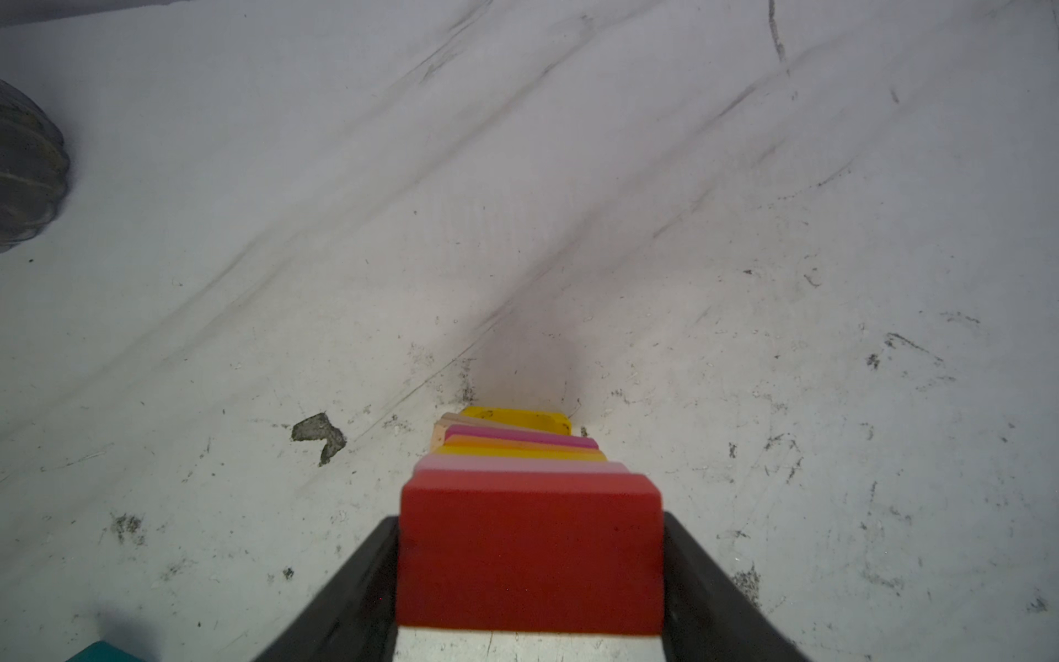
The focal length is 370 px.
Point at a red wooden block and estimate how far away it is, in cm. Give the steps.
Position in the image: (527, 553)
Edge pixels: (399, 549), (661, 555)
Size in pixels = √((661 − 399)² + (555 − 549)²) = 262 px
Real size ≈ 5.8 cm
Depth = focal length × real size ÷ size in pixels = 370 × 5.8 ÷ 262 = 8.2 cm
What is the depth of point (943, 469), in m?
0.208
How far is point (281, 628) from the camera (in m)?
0.208
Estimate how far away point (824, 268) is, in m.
0.220
